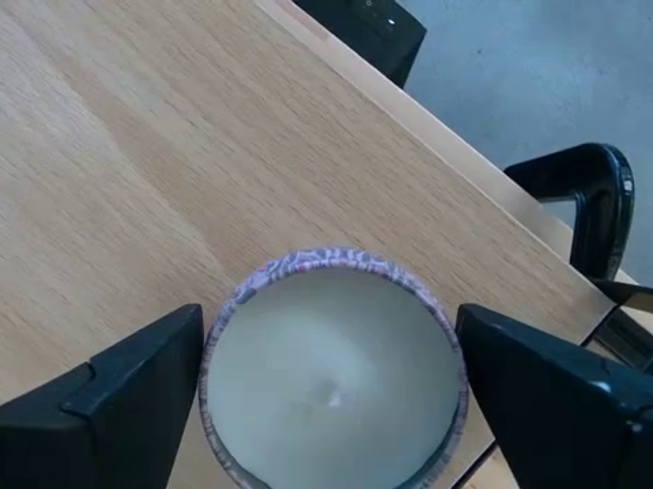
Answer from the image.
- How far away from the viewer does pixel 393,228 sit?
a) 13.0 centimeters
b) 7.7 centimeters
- a
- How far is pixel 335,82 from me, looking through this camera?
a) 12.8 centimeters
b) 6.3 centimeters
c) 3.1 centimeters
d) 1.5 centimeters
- a
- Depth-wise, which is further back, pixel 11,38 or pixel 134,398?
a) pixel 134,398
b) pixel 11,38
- b
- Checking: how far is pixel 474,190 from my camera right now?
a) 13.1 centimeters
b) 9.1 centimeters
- a
